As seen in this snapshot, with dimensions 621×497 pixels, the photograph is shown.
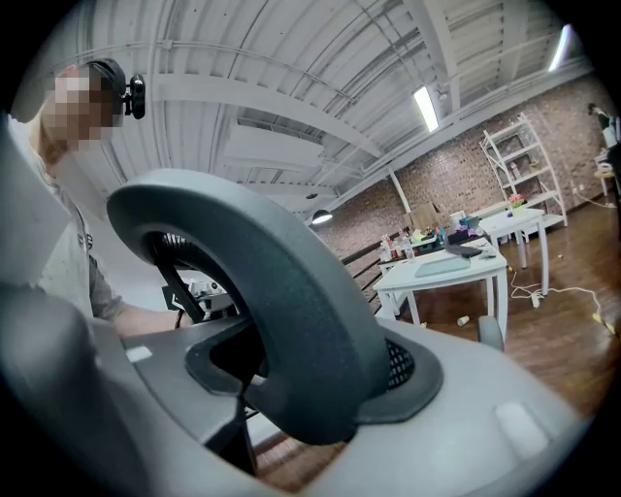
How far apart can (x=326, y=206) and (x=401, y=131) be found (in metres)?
3.089

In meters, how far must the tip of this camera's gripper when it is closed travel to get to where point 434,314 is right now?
1.988

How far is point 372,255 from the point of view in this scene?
402.2 cm

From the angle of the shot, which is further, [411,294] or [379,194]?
[379,194]

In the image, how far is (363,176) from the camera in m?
3.433

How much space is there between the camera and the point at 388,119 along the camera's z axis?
6.799 feet

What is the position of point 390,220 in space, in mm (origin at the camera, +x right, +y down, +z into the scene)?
(2025, -617, 3485)

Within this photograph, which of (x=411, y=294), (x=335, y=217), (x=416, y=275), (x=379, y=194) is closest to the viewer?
(x=416, y=275)

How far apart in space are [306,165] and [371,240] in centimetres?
271.5

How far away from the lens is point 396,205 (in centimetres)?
328.4

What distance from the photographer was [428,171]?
8.368 feet

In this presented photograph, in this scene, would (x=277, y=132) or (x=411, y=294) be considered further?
(x=277, y=132)

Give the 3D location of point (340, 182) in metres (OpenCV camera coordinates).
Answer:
(0.879, -1.925, 4.319)

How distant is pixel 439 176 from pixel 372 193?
1.713m

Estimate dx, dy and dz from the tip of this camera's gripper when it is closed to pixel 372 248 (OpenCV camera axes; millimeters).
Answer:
(772, 0, 1676)

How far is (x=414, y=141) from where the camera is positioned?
2.330 m

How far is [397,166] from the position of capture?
3.006 m

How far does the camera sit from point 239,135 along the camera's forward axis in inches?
54.50

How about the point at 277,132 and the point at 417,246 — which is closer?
the point at 417,246

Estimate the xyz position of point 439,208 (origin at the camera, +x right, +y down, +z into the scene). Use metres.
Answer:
(2.792, -0.803, 2.575)

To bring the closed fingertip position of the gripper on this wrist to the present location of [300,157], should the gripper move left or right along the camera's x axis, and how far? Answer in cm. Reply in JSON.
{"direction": "left", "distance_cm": 18.1}

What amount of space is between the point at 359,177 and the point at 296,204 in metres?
2.155

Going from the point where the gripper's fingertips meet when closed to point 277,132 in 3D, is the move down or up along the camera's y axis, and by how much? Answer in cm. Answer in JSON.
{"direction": "up", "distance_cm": 148.1}

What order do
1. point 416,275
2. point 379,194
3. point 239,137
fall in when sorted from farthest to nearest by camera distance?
point 379,194 > point 239,137 > point 416,275

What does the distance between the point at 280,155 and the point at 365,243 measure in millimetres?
3266

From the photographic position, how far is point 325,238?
537.5cm

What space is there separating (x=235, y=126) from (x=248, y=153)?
474mm
